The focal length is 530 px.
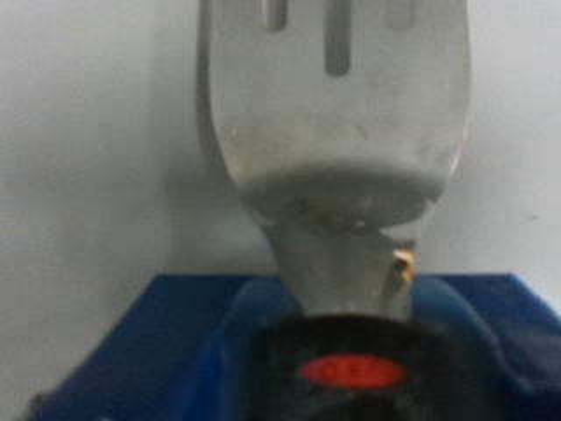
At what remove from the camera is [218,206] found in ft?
0.36

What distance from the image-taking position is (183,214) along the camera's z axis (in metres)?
0.11

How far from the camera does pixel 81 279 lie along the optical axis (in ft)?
0.37

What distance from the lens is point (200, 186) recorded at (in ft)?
0.36
